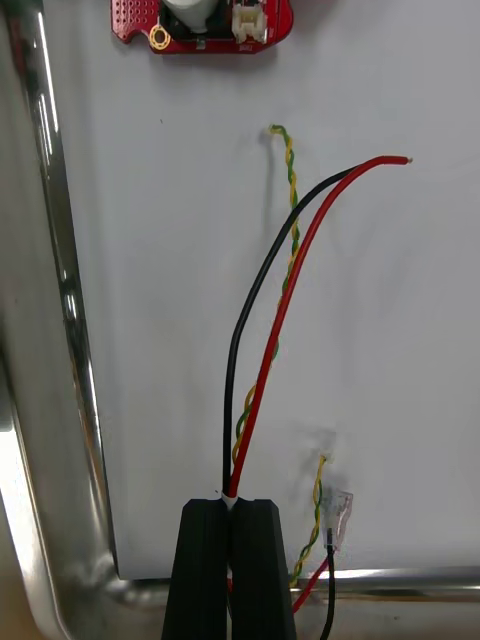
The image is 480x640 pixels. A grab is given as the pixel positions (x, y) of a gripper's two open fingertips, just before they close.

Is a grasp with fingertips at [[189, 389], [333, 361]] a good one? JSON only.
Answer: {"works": false, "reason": "slips"}

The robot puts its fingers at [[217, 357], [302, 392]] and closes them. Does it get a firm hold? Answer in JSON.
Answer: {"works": true}

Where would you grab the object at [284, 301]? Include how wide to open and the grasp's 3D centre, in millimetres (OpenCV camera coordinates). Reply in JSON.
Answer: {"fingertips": [[246, 294], [318, 319]], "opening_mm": 26, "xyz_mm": [17, -4, 135]}

